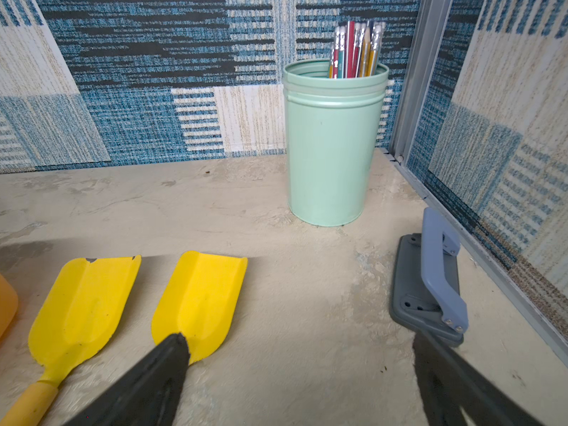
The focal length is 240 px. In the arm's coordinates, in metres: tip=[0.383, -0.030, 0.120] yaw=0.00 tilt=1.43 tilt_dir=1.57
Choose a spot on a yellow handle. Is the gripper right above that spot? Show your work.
Yellow handle: pixel (45, 394)
Going straight down, the gripper lands: below the image
Gap right in the image: about -0.175 m
Gap up in the image: about 0.018 m
Image right, in the arm's axes = (cos(yaw), sin(yaw)) = (cos(0.00), sin(0.00)) = (1.000, 0.000)
Image up, in the arm's axes = (-sin(yaw), cos(yaw)) = (0.000, 1.000)
Move = gap right * image right + gap up * image up = -0.175 * (1.000, 0.000) + 0.018 * (0.000, 1.000) = (-0.175, 0.018) m
Target = tip + move = (0.383, -0.030) + (-0.175, 0.018) = (0.208, -0.012) m
Distance to move = sqrt((-0.175)^2 + 0.018^2) = 0.176 m
Lined up (within 0.02 m)? 0.176 >= 0.02, so no
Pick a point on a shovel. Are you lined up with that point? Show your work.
Shovel: pixel (78, 317)
Going straight down, the gripper lands: below the image
Gap right in the image: about -0.197 m
Gap up in the image: about 0.074 m
Image right, in the arm's axes = (cos(yaw), sin(yaw)) = (cos(0.00), sin(0.00)) = (1.000, 0.000)
Image up, in the arm's axes = (-sin(yaw), cos(yaw)) = (0.000, 1.000)
Move = gap right * image right + gap up * image up = -0.197 * (1.000, 0.000) + 0.074 * (0.000, 1.000) = (-0.197, 0.074) m
Target = tip + move = (0.383, -0.030) + (-0.197, 0.074) = (0.186, 0.044) m
Distance to move = sqrt((-0.197)^2 + 0.074^2) = 0.210 m
Lined up (within 0.02 m)? 0.210 >= 0.02, so no
